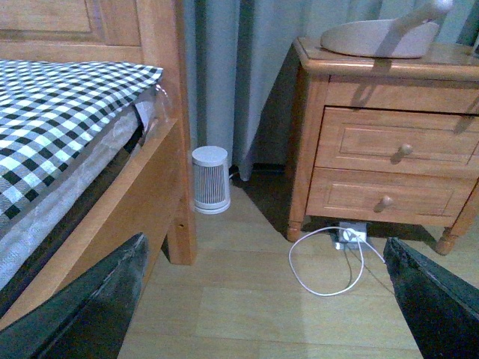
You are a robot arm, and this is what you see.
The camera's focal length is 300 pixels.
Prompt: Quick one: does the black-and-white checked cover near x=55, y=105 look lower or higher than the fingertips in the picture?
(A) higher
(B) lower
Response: A

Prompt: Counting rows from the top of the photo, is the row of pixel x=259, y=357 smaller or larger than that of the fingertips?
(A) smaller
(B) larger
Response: B

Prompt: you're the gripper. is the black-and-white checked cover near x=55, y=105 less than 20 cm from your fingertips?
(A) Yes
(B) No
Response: B

